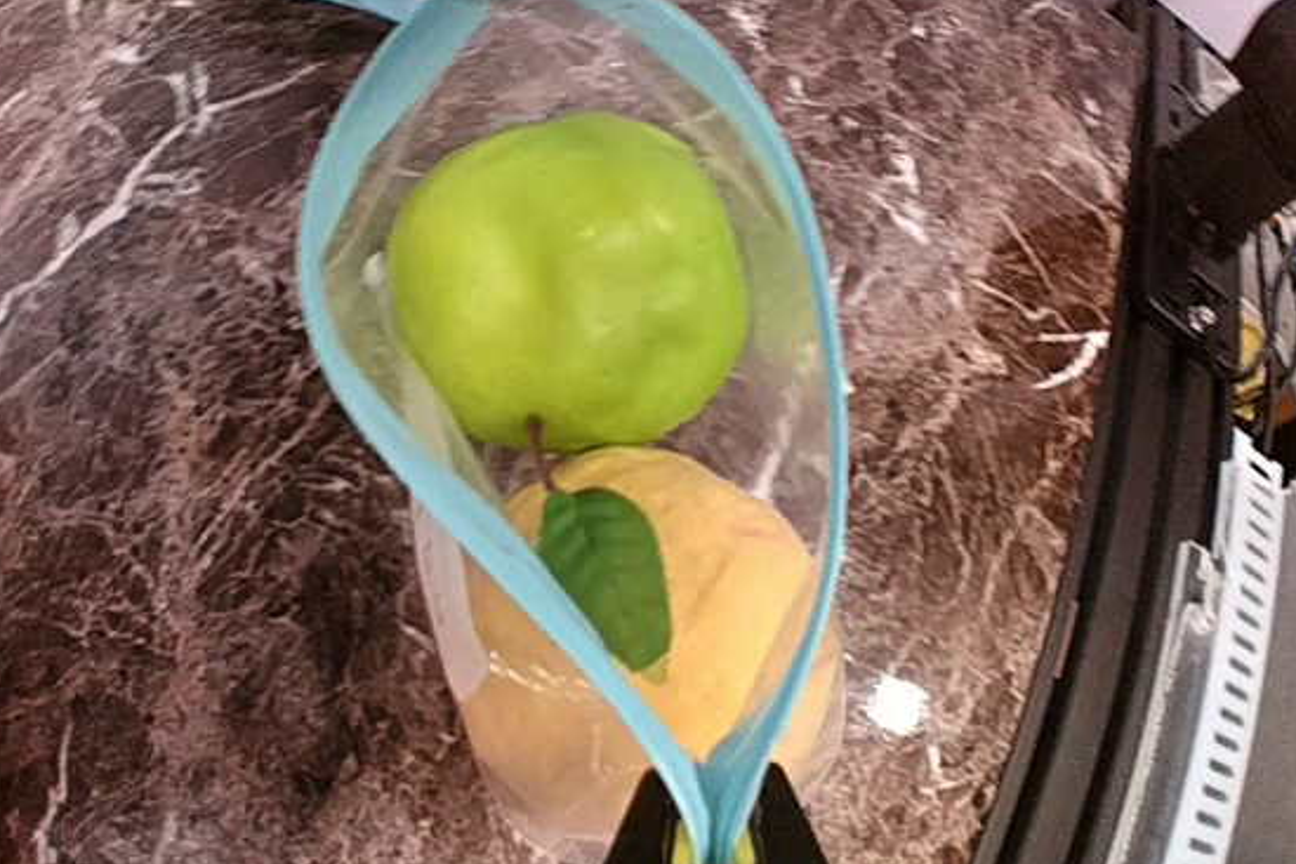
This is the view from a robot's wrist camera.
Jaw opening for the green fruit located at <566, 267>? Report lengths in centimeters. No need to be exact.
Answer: 7 cm.
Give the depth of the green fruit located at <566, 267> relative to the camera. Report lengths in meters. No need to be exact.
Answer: 0.13 m.
